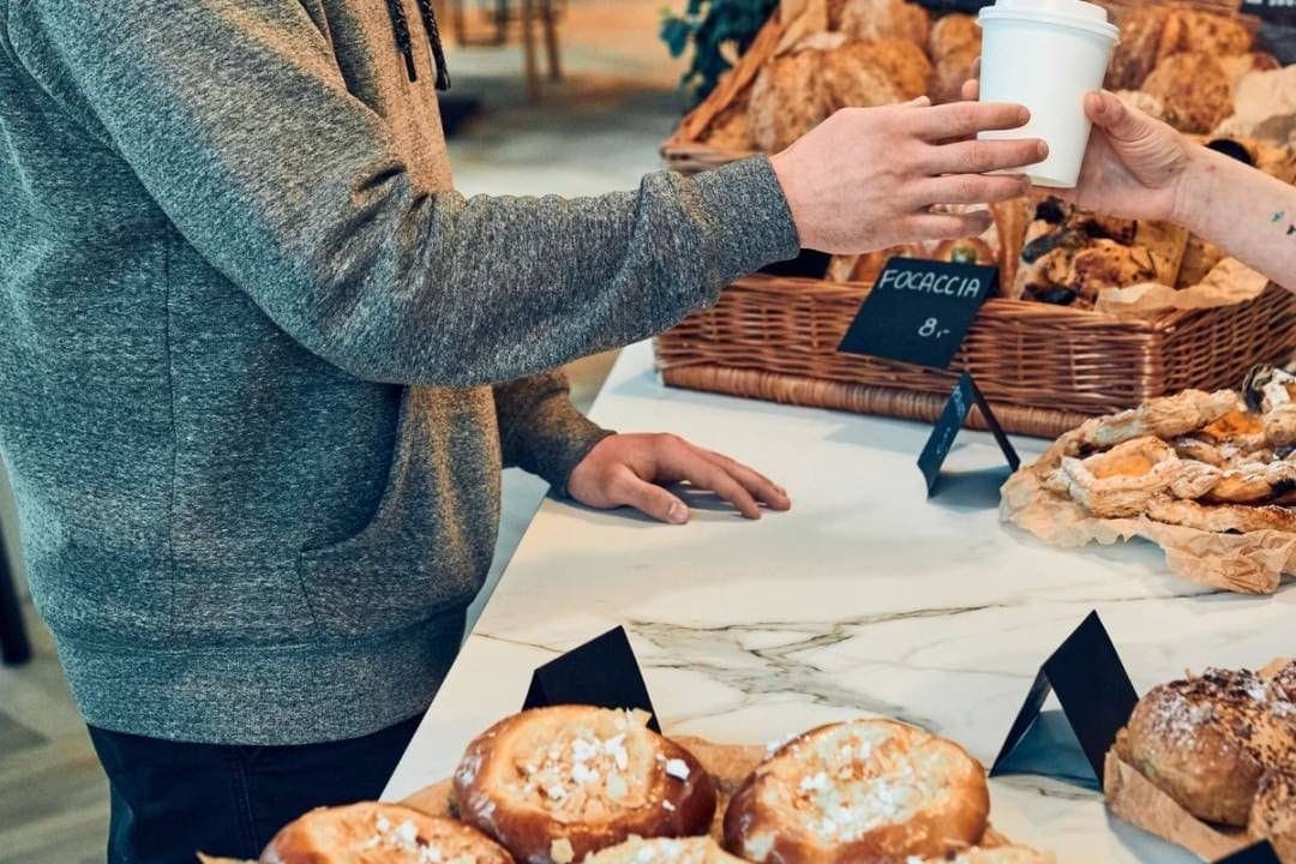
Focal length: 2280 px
Looking at this photo, is the hoodie pocket farther from the camera than the blank black card stand at [1081, 711]?
A: No
B: Yes
Answer: B
Tell me the distance from the camera to pixel [1049, 414].
A: 9.1 feet
B: 5.8 feet
C: 2.3 feet
D: 3.6 feet
Answer: B
Give me the direct distance from the hoodie pocket at [417, 523] to the blank black card stand at [1081, 711].
A: 0.7 feet
B: 1.5 feet
C: 6.4 feet
D: 3.1 feet
Answer: B
In this image, is pixel [359, 414] over 10 feet away from the camera?
A: No
B: Yes
Answer: A
Distance of pixel [359, 414] relative to pixel [1049, 414]?
A: 4.0 feet
B: 2.0 feet
Answer: B
